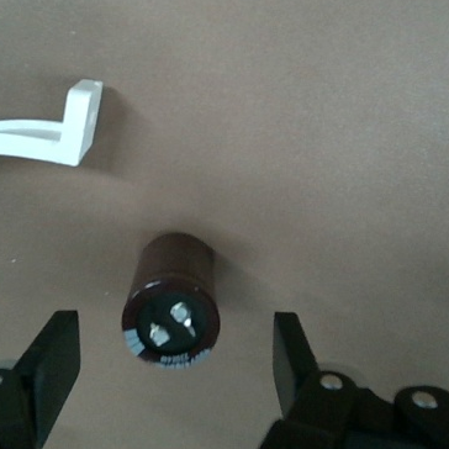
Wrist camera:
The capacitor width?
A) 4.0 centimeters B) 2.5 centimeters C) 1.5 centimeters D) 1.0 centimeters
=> B) 2.5 centimeters
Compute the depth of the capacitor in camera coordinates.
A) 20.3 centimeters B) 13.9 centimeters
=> B) 13.9 centimeters
